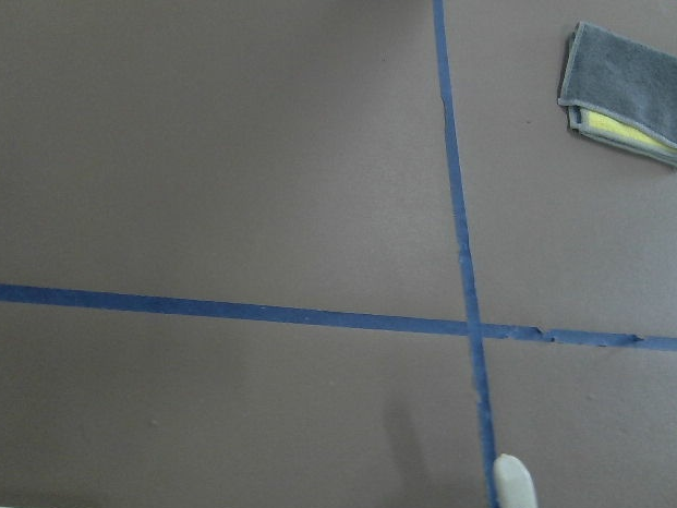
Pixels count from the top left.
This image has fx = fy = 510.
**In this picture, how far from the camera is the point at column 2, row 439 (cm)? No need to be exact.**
Approximately 25cm.

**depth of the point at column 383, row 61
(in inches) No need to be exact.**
Roughly 16in.

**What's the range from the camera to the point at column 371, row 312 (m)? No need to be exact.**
Somewhere near 0.33m.

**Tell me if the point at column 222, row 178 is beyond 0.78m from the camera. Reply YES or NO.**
NO

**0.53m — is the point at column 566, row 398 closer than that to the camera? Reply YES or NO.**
YES

